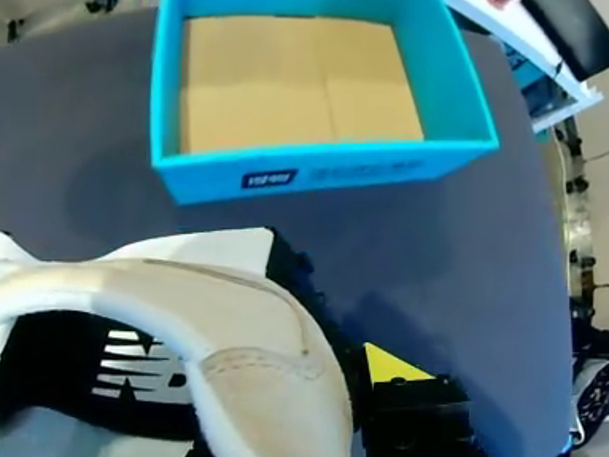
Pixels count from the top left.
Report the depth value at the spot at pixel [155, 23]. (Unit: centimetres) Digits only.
41.3
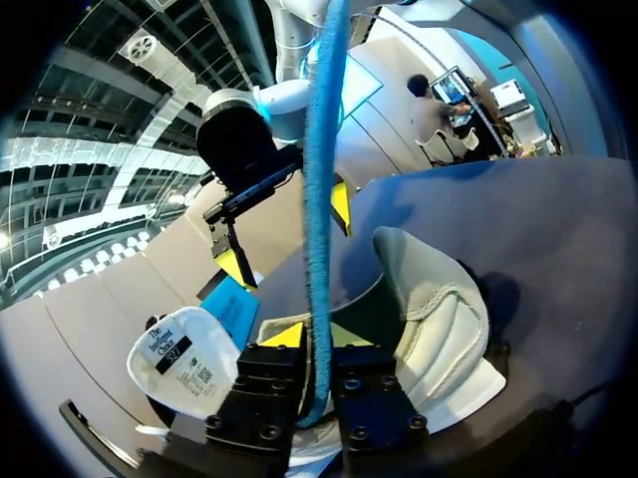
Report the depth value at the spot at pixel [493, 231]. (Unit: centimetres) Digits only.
17.4
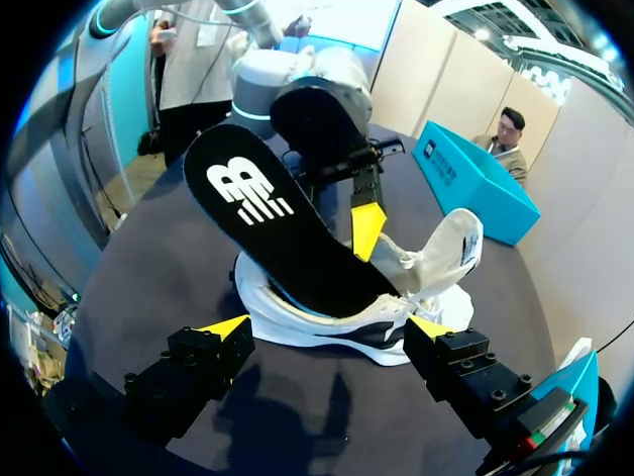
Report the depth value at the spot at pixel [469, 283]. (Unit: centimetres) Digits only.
31.1
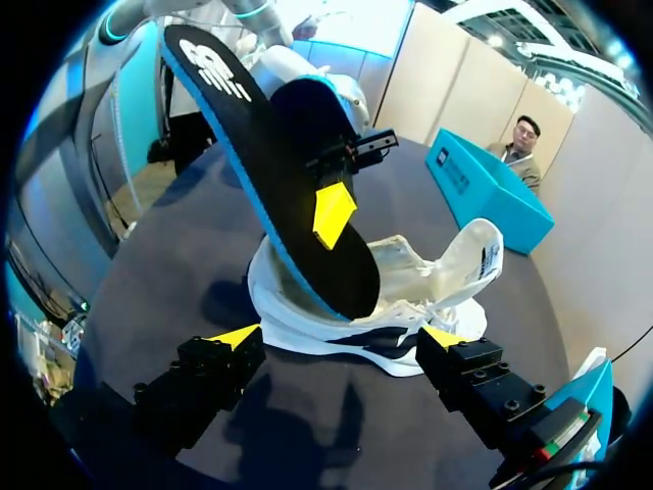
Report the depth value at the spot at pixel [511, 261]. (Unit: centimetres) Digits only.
42.0
